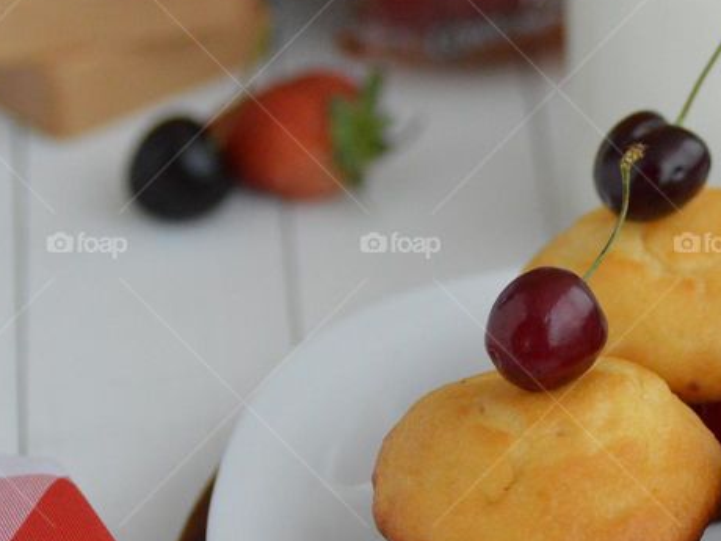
(1) Depth estimate for the cherry at x=663, y=146, please.
Solution: It's about 59.3 centimetres away.
